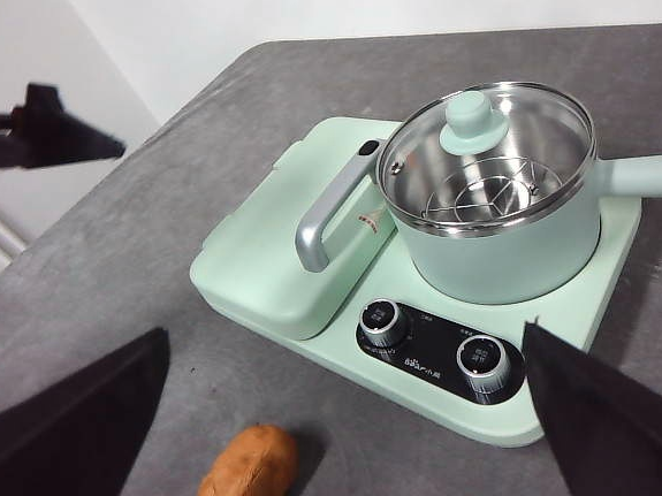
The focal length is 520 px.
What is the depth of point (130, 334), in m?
0.60
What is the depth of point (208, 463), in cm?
45.2
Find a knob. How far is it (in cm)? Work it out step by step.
Pixel: (482, 363)
Edges: (473, 337), (494, 390)
Size in pixels = sqrt((494 - 473)^2 + (390 - 337)^2) = 57 px
True size ≈ 3.7 cm
Depth = focal length * true size / size in pixels = 520 * 3.7 / 57 = 33.8 cm
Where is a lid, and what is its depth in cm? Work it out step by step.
Pixel: (491, 157)
Edges: (383, 192), (592, 124)
Size in pixels = sqrt((592 - 383)^2 + (192 - 124)^2) = 220 px
True size ≈ 15.1 cm
Depth = focal length * true size / size in pixels = 520 * 15.1 / 220 = 35.7 cm
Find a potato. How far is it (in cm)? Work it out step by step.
Pixel: (258, 464)
Edges: (215, 460), (297, 460)
Size in pixels = 297 - 215 = 82 px
True size ≈ 6.2 cm
Depth = focal length * true size / size in pixels = 520 * 6.2 / 82 = 39.3 cm
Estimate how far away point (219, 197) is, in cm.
73.8
